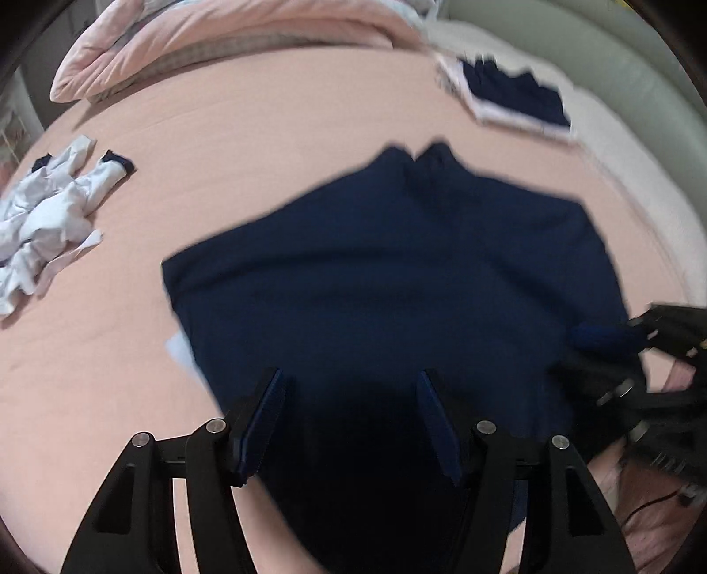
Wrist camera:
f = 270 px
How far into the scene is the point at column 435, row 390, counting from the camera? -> 9.5 cm.
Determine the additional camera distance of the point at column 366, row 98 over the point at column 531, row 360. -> 12.8 cm.
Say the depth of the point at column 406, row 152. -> 21.1 cm.
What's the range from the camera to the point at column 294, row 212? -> 17.1 cm.
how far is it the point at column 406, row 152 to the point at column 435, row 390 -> 20.1 cm.
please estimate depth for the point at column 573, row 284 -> 16.8 cm.
